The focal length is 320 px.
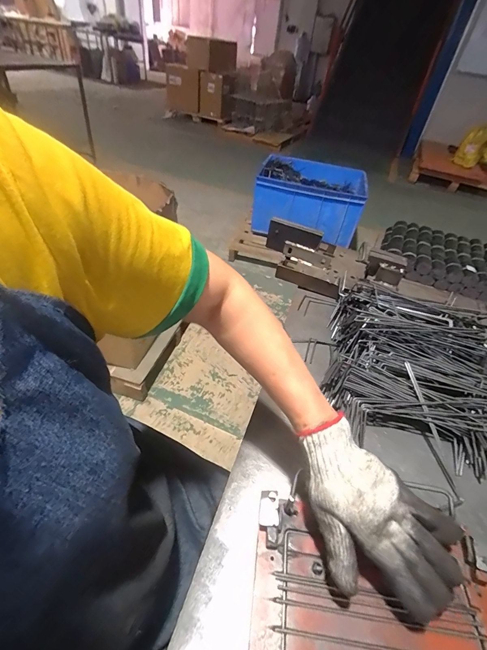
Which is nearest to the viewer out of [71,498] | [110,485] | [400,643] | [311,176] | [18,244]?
[18,244]

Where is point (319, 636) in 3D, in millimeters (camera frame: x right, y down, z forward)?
(70, 286, 290)

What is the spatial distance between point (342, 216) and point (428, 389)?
1808 millimetres

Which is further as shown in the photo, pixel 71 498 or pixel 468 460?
pixel 468 460

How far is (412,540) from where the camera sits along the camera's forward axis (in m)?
0.31

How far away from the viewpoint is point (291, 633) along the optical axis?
0.29 metres

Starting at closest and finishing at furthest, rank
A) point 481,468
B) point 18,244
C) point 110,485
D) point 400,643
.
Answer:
point 18,244, point 110,485, point 400,643, point 481,468

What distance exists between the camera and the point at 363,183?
2268 mm

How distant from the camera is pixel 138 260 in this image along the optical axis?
9.68 inches

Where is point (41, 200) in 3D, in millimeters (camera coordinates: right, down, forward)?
(-115, -71, 180)

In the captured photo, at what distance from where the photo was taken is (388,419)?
0.48 metres

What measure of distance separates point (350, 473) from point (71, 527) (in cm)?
24.7

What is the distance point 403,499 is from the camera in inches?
12.97

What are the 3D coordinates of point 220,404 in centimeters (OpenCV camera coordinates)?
(-9.3, 32.5, 130.2)

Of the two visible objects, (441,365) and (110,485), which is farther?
(441,365)

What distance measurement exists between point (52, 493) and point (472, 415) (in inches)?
20.44

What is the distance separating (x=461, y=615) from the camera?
0.31 m

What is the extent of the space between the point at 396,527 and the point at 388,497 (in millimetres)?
31

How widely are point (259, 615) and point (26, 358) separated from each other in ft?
1.03

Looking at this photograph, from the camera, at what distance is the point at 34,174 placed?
0.18 m

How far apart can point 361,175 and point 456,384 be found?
217.1 centimetres

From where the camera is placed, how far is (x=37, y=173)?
183 mm

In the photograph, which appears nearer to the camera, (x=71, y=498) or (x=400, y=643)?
(x=71, y=498)
